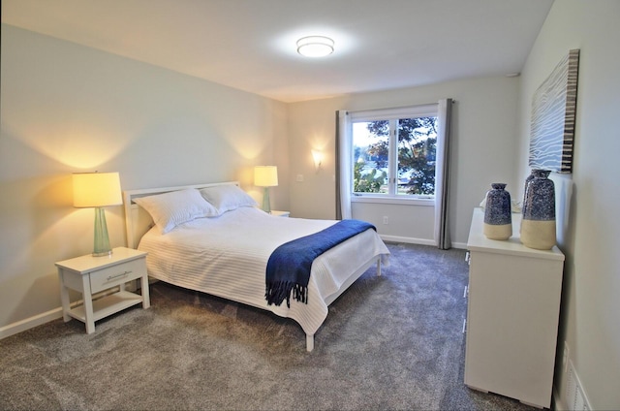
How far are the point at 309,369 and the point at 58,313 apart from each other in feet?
7.49

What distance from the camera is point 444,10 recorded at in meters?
2.38

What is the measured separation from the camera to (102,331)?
261 centimetres

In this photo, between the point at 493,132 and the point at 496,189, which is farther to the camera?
the point at 493,132

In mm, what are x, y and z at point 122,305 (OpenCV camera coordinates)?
(-1608, 860, 2859)

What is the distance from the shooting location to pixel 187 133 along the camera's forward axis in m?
3.98

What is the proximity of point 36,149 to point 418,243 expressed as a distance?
462 centimetres

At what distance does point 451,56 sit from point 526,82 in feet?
2.89

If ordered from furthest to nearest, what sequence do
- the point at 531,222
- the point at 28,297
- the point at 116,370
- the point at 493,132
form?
the point at 493,132 > the point at 28,297 > the point at 116,370 > the point at 531,222

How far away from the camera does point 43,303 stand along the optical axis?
9.12 feet

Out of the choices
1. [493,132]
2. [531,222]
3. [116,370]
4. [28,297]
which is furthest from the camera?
[493,132]

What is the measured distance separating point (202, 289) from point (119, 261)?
2.33ft

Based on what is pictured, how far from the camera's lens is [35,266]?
2.73m

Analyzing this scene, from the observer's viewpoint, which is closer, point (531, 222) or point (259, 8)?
point (531, 222)

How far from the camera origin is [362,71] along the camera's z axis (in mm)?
3891

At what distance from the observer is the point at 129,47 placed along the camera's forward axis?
3.02m

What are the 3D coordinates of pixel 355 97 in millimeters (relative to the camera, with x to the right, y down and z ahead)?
(706, -1694, 5227)

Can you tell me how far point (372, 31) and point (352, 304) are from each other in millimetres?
2338

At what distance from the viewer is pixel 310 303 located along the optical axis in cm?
232

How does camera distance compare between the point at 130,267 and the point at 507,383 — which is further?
the point at 130,267

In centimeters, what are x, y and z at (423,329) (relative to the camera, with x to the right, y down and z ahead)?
(88, 96, 258)

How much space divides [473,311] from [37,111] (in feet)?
11.4

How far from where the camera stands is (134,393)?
75.4 inches
